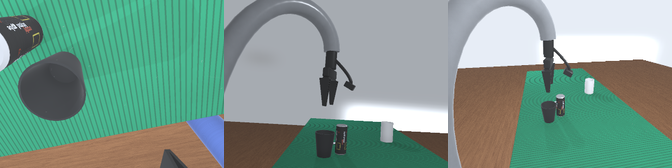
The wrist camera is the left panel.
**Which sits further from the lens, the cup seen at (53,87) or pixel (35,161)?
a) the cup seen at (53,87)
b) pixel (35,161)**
b

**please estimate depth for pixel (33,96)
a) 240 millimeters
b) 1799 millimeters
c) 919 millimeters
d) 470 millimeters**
a

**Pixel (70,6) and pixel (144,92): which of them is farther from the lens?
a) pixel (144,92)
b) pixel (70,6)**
a

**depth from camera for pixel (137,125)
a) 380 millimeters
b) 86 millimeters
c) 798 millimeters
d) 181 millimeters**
a

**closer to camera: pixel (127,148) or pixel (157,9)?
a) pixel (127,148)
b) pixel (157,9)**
b

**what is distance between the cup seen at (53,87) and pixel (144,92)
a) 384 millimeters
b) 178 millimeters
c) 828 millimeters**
b

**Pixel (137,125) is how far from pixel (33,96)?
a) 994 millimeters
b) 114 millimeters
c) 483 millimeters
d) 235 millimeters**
d

